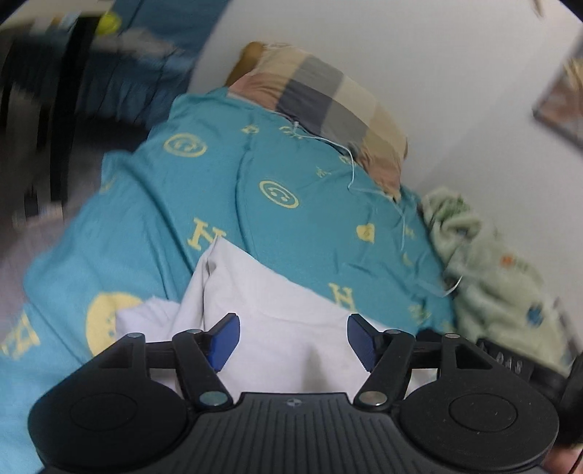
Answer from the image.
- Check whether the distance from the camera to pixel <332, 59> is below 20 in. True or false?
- false
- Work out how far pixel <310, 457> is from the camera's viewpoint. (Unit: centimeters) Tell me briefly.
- The depth of pixel <310, 457> is 4.2 cm.
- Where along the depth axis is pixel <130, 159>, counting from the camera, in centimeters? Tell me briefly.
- Measured from the camera, pixel <130, 159> is 32.2 cm away.
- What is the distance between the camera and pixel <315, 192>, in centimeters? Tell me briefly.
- The camera sees pixel <315, 192> at a depth of 54.0 cm.
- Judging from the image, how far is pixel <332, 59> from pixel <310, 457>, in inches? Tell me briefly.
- Pixel <310, 457> lies at a distance from pixel <332, 59> of about 49.3 in.
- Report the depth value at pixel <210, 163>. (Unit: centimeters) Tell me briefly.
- Seen from the camera, pixel <210, 163> lies at a depth of 40.0 cm.
